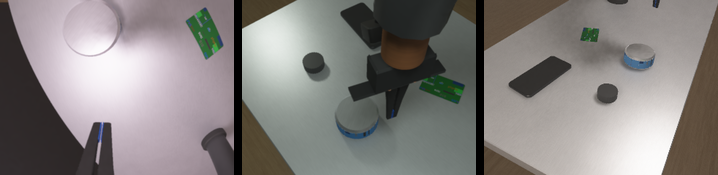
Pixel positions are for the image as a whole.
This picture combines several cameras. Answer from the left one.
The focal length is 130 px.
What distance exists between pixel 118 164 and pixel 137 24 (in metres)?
0.400

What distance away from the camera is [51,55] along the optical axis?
0.701 ft

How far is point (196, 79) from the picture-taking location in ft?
0.725

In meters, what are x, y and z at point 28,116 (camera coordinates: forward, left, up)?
(0.512, 0.429, -0.142)

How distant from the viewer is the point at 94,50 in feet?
0.569

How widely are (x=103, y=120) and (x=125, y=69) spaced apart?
12.7 centimetres

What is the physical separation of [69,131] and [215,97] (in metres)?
0.843

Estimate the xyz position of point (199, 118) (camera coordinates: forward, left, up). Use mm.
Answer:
(267, -202, -77)

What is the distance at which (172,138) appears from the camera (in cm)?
30.2

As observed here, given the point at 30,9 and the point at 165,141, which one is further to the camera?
the point at 165,141

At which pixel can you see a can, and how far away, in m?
[91,27], 0.159 m

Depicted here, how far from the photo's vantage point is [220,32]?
6.79 inches

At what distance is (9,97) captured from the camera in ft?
1.405

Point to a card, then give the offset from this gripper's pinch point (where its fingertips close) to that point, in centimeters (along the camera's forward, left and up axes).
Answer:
(205, 32), offset (6.6, -17.0, 13.0)

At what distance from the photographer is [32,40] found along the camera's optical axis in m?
0.201

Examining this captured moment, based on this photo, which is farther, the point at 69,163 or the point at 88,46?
the point at 69,163

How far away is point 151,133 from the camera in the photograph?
0.959ft

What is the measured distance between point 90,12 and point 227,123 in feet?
1.449

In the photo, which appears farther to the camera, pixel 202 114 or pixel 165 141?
pixel 165 141
